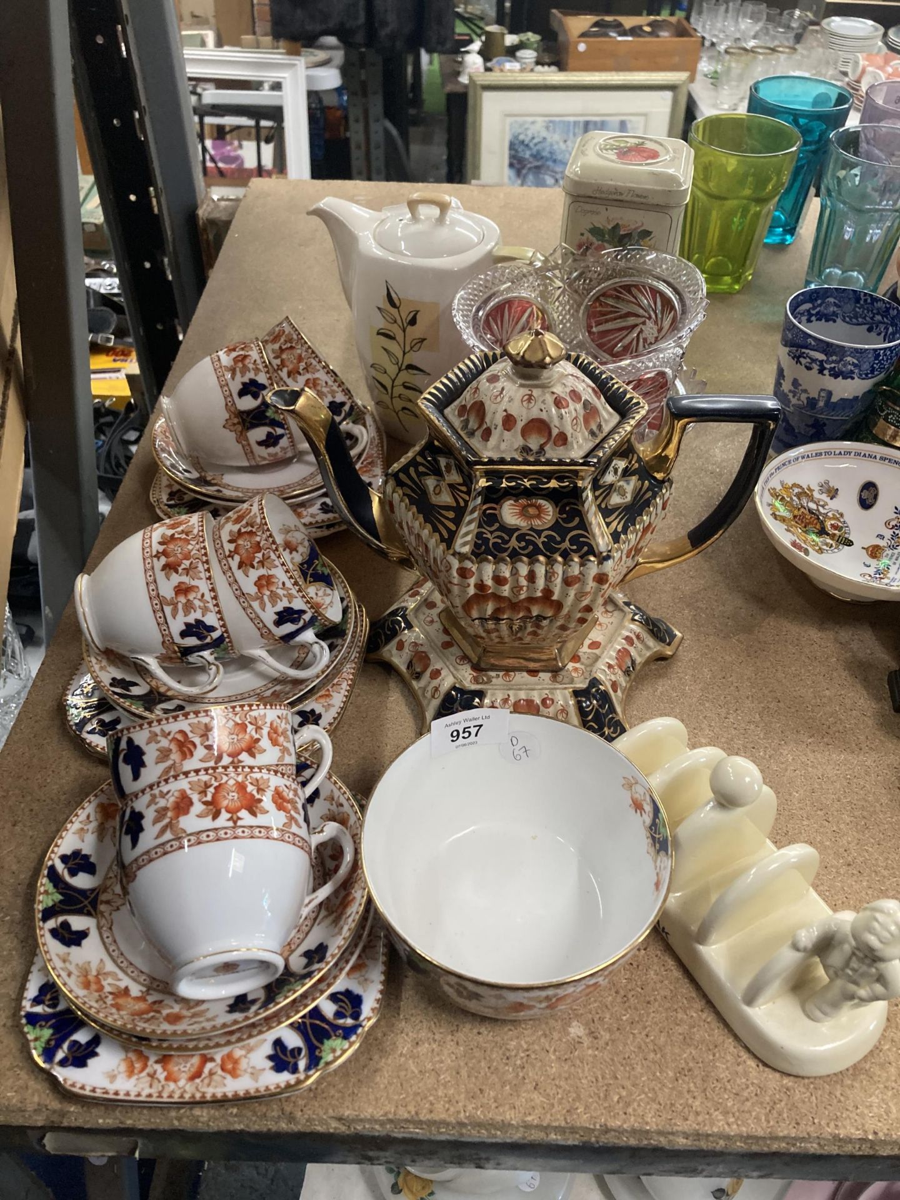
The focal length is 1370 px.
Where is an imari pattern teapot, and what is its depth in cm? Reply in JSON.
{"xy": [529, 495], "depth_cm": 67.7}
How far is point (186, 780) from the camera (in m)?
0.640
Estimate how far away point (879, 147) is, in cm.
115.4
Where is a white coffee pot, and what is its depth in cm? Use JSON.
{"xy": [405, 293], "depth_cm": 89.9}
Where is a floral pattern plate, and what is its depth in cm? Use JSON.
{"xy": [204, 1072], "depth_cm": 61.4}
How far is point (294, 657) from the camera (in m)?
0.796
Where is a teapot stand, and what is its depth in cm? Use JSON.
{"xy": [511, 687], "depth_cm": 77.9}
